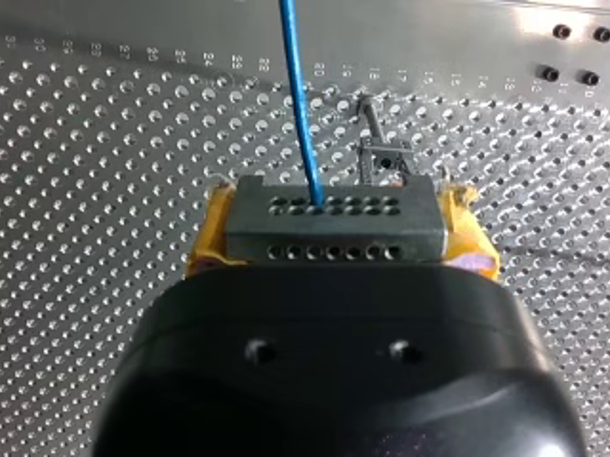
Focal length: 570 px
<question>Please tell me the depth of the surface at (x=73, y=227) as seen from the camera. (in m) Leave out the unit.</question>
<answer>0.479</answer>
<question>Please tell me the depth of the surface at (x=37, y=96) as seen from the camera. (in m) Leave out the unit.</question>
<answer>0.430</answer>
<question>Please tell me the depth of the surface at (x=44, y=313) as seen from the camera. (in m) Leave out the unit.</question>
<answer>0.519</answer>
